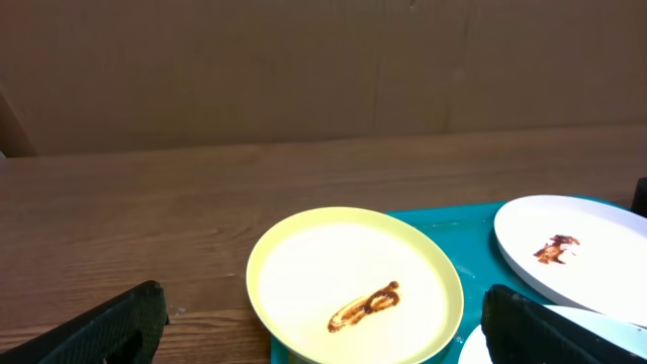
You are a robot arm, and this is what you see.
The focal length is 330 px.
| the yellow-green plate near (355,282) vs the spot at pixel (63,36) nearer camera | The yellow-green plate near (355,282). |
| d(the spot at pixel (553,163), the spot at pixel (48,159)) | 858mm. |
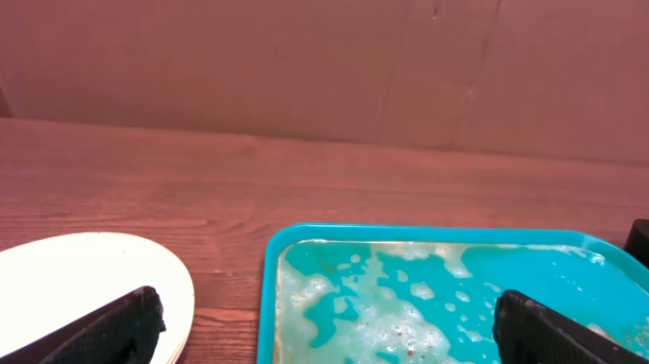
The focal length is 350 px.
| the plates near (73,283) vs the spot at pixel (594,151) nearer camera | The plates near (73,283). |
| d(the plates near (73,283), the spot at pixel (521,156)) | 707mm. |
